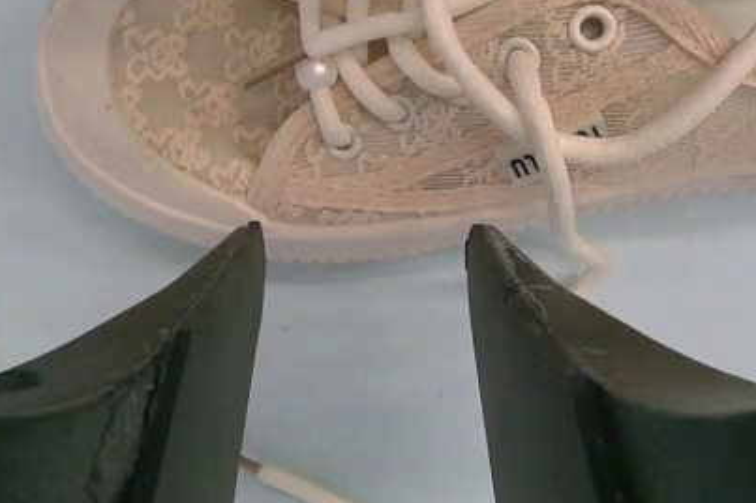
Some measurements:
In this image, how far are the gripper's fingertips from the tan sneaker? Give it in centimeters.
8.2 cm

